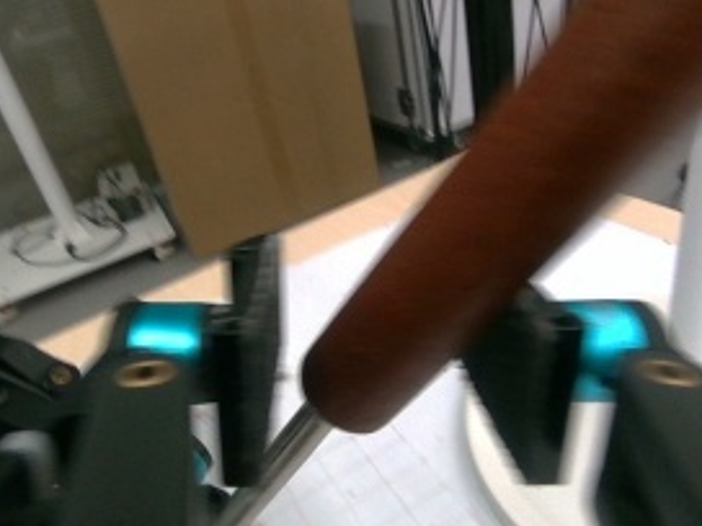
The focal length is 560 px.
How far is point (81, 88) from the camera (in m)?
2.27
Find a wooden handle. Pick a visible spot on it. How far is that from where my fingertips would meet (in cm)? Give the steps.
Where the fingertips would meet: pixel (355, 290), depth ~ 11.2 cm
Wooden handle: pixel (687, 9), depth ~ 6.0 cm
Forward = object depth - fingertip depth = 6.0 - 11.2 = -5.2 cm
Right of the fingertips ~ 3.2 cm
Down from the fingertips ~ -3.3 cm
Total distance = sqrt(forward**2 + right**2 + down**2) = sqrt((-5.2)**2 + 3.2**2 + (-3.3)**2) = 6.9 cm
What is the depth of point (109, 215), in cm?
227.1
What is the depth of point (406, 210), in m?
0.58
